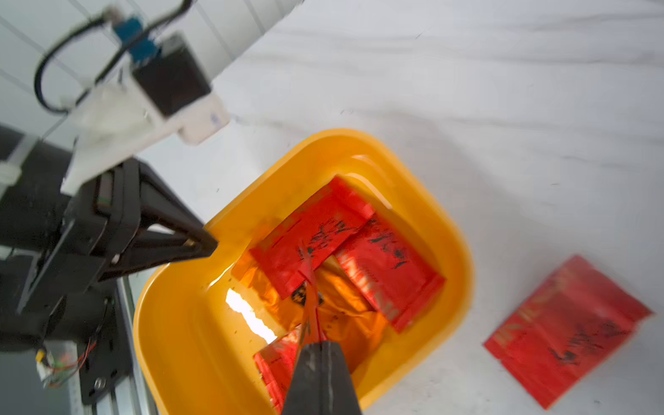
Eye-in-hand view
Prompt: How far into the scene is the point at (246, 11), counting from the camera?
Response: 53.9 cm

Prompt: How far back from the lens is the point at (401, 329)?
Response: 22.1 cm

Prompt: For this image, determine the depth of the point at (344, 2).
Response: 50.5 cm

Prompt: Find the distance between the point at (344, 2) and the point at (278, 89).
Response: 20.0 cm

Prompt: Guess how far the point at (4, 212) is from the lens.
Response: 12.9 cm

